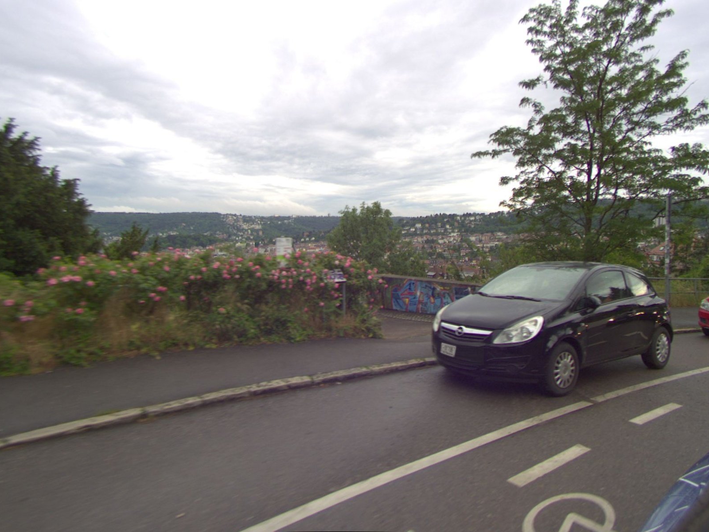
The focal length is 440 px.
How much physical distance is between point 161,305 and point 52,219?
25.1 feet

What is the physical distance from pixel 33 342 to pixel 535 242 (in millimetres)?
17775

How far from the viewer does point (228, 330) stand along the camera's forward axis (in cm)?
651

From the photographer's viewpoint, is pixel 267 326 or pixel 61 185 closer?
pixel 267 326

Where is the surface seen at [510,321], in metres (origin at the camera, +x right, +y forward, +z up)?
(1.73, 4.97, -0.60)

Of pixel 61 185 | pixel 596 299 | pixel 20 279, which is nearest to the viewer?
pixel 596 299

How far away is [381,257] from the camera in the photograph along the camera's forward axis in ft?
101

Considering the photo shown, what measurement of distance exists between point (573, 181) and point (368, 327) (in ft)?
41.8

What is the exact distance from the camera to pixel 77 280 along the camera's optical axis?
210 inches

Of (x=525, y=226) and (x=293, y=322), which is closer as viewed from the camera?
(x=293, y=322)

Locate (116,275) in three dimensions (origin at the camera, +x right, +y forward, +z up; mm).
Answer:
(-3027, 5499, -121)

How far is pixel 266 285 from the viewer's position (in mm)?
6611

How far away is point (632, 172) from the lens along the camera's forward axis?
1525 centimetres

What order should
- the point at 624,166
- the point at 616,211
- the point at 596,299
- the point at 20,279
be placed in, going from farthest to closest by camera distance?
the point at 616,211, the point at 624,166, the point at 20,279, the point at 596,299

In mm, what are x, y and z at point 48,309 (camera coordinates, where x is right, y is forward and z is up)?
(-3515, 4931, -477)

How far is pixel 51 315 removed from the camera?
5367mm

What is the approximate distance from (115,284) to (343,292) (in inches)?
148

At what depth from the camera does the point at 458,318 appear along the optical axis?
531 centimetres

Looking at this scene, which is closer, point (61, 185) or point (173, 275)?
point (173, 275)

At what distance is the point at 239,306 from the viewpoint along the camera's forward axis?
6.81m

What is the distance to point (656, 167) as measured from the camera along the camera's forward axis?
14058mm

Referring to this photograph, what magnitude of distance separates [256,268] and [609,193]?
46.2 ft

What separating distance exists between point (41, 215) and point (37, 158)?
86.4 inches
